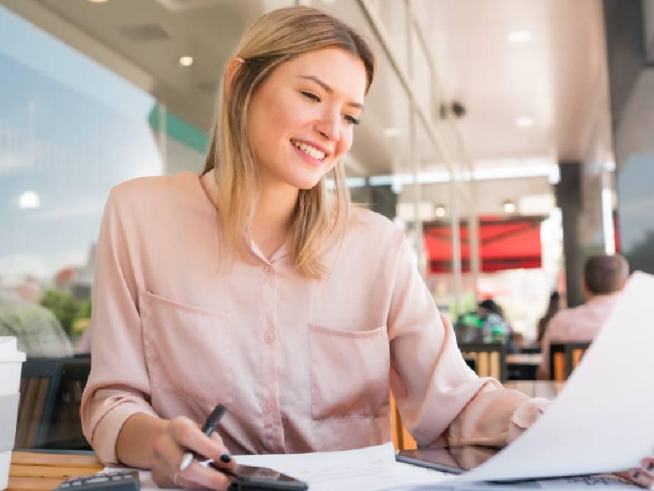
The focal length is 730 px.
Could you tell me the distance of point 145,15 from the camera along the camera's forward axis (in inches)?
116

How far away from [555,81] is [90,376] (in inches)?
323

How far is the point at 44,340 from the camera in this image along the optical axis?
268cm

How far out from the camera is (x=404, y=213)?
20.7 feet

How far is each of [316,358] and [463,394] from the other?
0.78 ft

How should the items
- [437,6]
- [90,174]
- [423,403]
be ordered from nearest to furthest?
[423,403]
[90,174]
[437,6]

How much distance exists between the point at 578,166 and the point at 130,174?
34.1 ft

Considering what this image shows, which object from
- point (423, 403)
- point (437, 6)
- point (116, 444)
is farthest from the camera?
point (437, 6)

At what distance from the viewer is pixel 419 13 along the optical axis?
615 centimetres

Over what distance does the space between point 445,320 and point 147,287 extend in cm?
48

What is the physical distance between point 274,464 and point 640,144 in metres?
4.53

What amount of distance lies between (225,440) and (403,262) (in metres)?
0.41

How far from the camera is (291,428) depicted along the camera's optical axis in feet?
3.76

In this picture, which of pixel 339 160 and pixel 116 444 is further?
pixel 339 160

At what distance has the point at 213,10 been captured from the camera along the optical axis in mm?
3196

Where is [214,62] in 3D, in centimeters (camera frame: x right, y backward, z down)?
(-49, -320, -80)

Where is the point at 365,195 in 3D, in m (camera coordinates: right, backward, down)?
(0.25, -4.72, -0.32)

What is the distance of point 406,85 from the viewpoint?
5986mm

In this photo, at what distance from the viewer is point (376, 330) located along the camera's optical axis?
117cm

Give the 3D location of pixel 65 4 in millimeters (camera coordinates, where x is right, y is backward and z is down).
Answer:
(-942, -2622, -868)

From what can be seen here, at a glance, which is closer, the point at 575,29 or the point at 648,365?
the point at 648,365

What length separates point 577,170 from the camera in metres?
12.4

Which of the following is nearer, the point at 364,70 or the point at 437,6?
the point at 364,70
